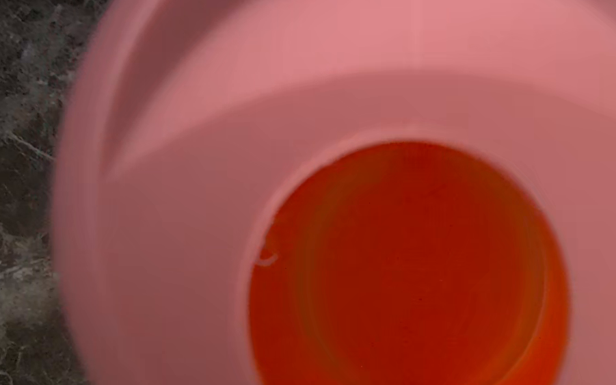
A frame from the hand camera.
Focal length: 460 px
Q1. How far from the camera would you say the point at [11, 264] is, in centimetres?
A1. roughly 38.0cm

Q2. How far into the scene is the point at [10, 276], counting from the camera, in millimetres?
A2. roughly 381mm

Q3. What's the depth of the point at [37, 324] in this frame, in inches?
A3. roughly 15.0in

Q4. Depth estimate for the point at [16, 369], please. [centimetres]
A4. roughly 39.2cm

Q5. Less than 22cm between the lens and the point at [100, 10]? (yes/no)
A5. no

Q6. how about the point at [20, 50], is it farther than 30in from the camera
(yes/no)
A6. no

